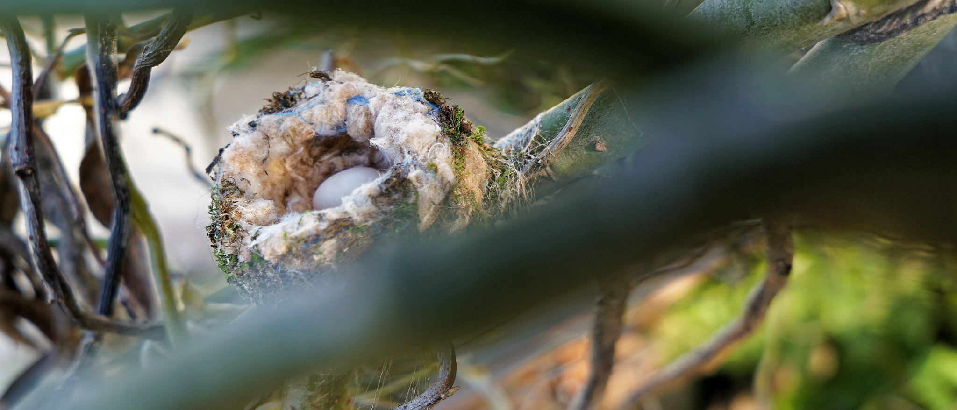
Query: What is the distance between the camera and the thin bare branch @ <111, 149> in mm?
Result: 86 millimetres
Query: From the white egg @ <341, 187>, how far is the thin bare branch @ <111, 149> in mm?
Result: 36 millimetres
